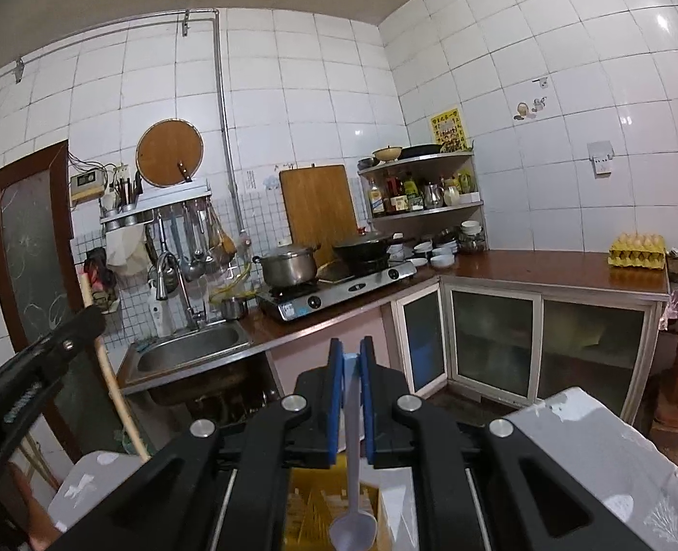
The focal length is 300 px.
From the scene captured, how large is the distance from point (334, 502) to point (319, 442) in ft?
0.90

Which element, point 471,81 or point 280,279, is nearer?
point 280,279

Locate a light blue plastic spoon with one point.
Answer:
(353, 525)

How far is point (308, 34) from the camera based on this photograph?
1.58 m

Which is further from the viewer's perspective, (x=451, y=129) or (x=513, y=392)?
(x=451, y=129)

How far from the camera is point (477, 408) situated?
1369 millimetres

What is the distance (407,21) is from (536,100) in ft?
4.01

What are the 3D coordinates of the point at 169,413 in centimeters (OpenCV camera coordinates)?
(-87.9, 71.8, 124.5)

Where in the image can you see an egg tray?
[639, 249]

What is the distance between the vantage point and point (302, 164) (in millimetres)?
1653

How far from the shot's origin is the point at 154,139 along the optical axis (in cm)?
119.9

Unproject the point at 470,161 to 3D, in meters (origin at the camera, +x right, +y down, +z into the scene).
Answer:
(0.834, -0.718, 1.664)

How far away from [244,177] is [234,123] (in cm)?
32.8

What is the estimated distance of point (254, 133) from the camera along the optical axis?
1.49 m

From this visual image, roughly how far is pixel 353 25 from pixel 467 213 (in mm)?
1730

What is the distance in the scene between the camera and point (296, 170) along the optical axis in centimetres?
161.7

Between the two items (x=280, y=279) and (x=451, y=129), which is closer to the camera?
(x=280, y=279)

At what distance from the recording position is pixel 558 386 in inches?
39.02

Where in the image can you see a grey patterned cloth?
[604,452]

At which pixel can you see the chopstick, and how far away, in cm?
(117,400), 14.2 cm

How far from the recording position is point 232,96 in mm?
1396
